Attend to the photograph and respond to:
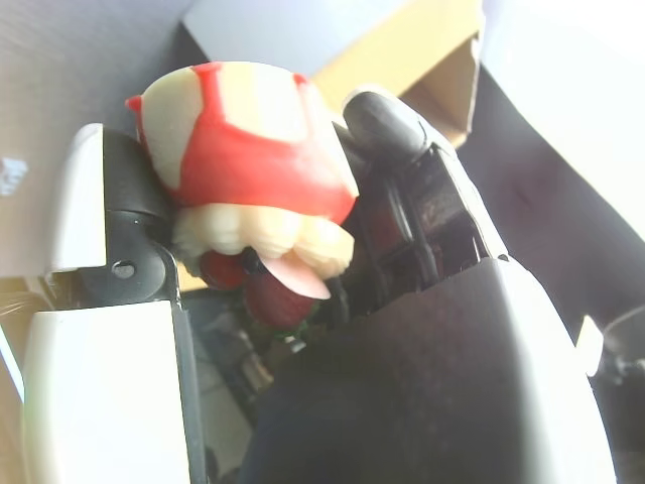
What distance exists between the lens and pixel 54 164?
0.290 metres

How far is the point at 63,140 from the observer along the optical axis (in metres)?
0.277

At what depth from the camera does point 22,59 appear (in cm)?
21.1

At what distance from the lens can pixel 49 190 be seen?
308 millimetres

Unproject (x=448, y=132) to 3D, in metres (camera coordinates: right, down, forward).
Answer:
(0.115, -0.138, 0.366)

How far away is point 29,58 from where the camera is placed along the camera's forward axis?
0.213 m

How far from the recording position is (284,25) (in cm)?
22.0

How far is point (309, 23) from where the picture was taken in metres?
0.214

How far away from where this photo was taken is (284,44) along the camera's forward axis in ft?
0.719

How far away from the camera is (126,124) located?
300mm
